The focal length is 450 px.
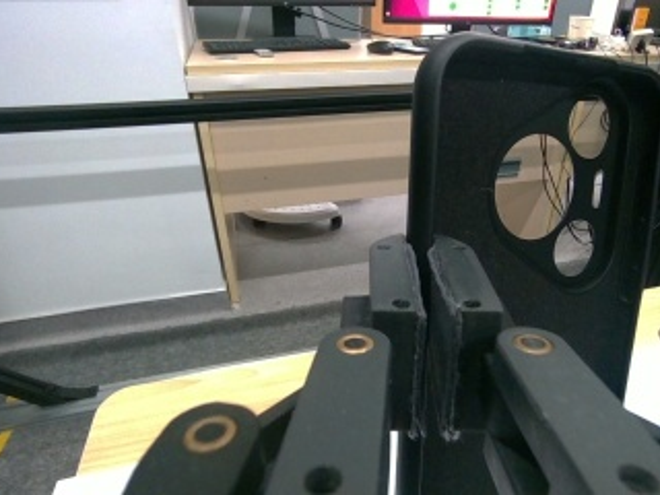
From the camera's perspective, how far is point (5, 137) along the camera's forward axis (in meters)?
1.133

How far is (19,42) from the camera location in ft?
3.411

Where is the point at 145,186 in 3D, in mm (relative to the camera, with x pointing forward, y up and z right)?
(1255, 164, -492)

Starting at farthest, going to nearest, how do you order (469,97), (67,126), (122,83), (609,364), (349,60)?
(349,60), (122,83), (67,126), (609,364), (469,97)

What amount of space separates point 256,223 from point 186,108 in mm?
1138

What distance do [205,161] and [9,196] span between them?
48.1cm

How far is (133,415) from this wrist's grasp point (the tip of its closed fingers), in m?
0.346

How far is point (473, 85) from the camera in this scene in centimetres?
11.3

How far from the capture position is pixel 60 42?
3.454 feet

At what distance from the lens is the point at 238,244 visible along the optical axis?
1.869 meters

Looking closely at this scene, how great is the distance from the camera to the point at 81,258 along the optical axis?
1.326 meters

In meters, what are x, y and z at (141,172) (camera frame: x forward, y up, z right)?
(1.232, 0.199, -0.494)

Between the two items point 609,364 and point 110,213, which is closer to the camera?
point 609,364

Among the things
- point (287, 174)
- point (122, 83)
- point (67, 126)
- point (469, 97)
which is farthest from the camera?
point (287, 174)

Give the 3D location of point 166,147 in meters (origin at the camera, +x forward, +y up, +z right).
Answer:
(1.215, 0.263, -0.425)

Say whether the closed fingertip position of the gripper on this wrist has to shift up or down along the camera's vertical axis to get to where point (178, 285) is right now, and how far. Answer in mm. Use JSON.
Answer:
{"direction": "down", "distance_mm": 111}

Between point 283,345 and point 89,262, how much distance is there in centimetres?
59.9

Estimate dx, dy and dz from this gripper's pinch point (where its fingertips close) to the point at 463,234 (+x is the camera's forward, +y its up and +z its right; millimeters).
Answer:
(16, 11, 18)

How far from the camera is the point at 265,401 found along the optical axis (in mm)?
381

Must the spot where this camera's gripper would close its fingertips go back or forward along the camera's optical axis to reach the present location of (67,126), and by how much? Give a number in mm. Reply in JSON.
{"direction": "forward", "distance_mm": 751}

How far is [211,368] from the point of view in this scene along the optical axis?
129.2 centimetres

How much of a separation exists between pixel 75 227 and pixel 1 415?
0.496 m

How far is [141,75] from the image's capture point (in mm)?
1113

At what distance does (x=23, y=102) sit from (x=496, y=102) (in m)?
1.264

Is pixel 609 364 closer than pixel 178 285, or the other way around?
pixel 609 364

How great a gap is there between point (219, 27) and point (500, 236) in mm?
1941

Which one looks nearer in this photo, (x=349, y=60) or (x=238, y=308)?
(x=349, y=60)
